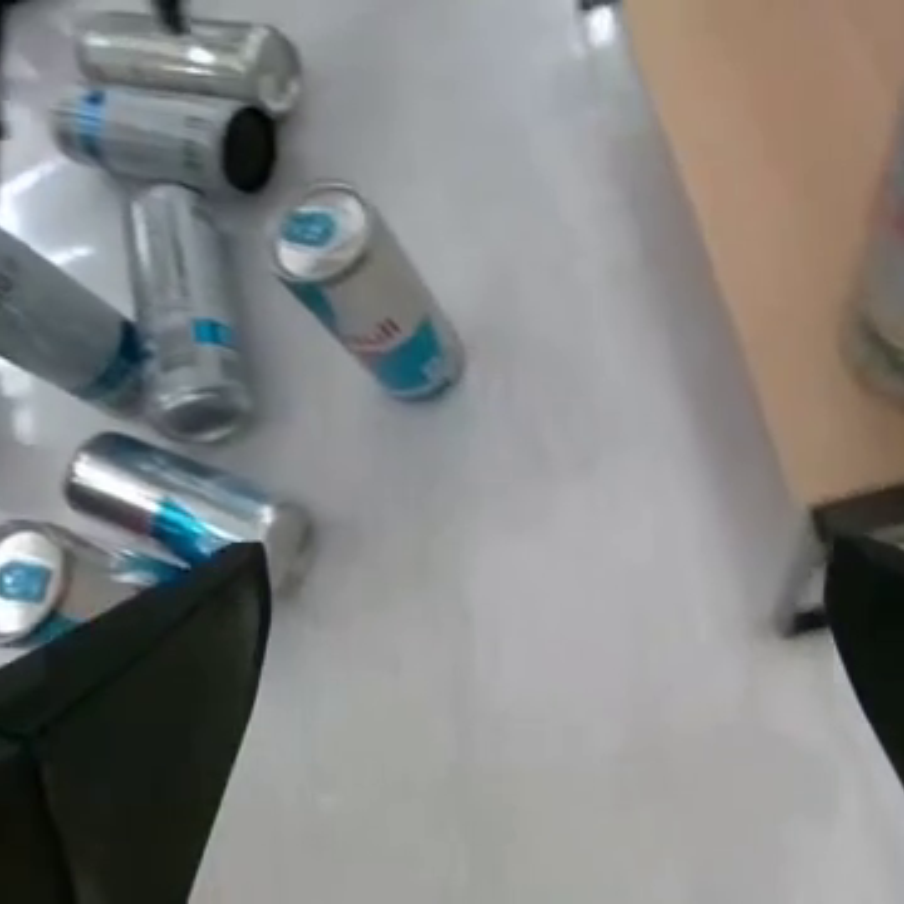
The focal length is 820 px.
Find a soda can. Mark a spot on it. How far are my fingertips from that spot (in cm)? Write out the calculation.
Where the fingertips would meet: pixel (549, 588), depth: about 10.9 cm
Soda can: pixel (340, 262), depth: about 34.1 cm
Forward = object depth - fingertip depth = 34.1 - 10.9 = 23.2 cm
Right of the fingertips: about -6.5 cm
Down from the fingertips: about -9.6 cm
Total distance = sqrt(forward^2 + right^2 + down^2) = sqrt(23.2^2 + (-6.5)^2 + (-9.6)^2) = 25.9 cm
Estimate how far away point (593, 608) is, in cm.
39.5
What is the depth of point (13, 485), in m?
0.52
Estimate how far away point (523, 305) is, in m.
0.46
